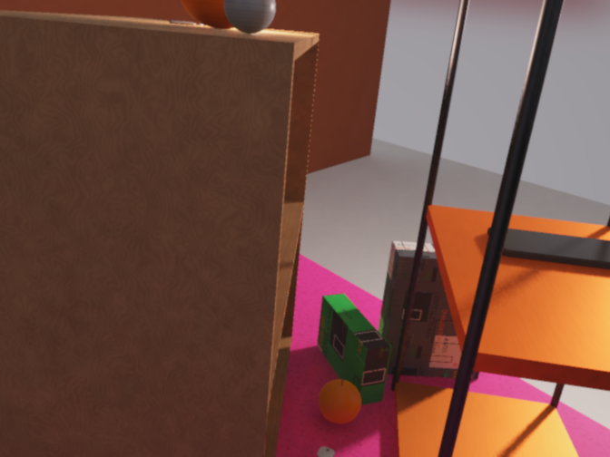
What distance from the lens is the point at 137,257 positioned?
334 millimetres

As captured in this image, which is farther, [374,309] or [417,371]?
[374,309]

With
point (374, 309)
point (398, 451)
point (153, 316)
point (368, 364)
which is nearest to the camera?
point (153, 316)

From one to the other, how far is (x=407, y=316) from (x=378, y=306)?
30.3 cm

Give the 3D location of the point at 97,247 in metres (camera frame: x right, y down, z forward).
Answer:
(-0.133, 0.013, 0.333)

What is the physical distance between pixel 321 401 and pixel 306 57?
49.2 cm

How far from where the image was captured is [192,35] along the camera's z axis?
28.4cm

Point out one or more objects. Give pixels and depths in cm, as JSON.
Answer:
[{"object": "phone", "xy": [572, 250], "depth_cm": 57.4}, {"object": "box", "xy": [353, 346], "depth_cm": 78.6}]

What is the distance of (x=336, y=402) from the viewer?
0.718 m

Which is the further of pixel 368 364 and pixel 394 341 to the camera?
pixel 394 341

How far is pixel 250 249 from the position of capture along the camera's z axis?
1.075ft

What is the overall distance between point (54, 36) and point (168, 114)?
7.3 centimetres

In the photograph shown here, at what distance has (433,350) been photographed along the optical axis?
84.6 cm

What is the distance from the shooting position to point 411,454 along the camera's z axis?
0.680 m

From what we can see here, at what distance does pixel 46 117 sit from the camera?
11.98 inches

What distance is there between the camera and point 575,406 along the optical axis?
6.572 ft

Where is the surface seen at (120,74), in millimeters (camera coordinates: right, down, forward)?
(-104, -87, 293)

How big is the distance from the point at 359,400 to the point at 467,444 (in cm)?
15.5
